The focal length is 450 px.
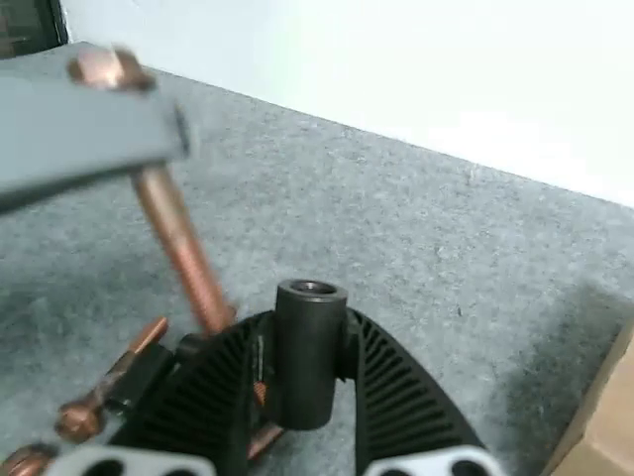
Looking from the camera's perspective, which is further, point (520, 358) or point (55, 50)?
point (55, 50)

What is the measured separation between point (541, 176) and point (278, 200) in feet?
0.816

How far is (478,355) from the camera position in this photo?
0.252 meters

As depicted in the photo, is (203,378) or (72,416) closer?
(203,378)

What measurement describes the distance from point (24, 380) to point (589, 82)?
43.8 cm

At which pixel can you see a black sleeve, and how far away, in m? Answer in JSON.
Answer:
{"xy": [309, 349], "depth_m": 0.117}

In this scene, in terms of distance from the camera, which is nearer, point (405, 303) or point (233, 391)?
point (233, 391)

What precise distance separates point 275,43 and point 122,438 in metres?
0.475

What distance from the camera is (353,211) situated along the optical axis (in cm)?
35.7

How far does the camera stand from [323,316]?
11.6 cm

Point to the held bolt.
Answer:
[173, 233]

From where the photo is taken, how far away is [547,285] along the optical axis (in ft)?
1.000

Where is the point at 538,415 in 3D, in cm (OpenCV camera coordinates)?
(10.5, 8.8, 22.5)

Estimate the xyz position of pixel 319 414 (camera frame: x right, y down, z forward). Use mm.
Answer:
(-2, 47, 121)

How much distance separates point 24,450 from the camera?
0.182m

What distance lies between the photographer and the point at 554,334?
0.269 metres

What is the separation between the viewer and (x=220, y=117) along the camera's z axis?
1.573ft

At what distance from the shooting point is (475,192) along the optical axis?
1.293ft

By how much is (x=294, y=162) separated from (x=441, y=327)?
0.715 ft
